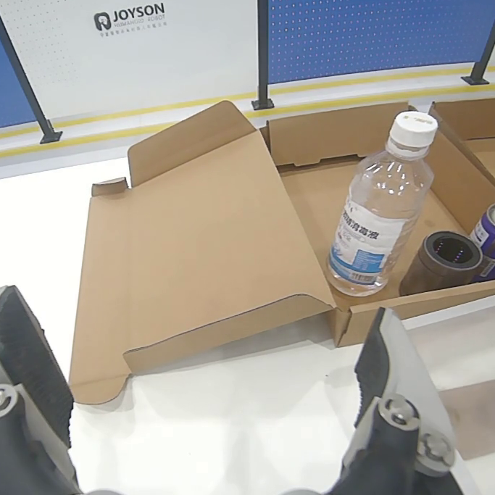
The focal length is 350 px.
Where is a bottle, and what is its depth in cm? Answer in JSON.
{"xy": [390, 187], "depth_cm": 27.4}
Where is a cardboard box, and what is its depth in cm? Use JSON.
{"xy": [216, 243], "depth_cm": 39.1}
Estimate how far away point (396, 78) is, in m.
2.228
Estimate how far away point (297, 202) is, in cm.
47.5
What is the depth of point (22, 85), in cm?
213.3
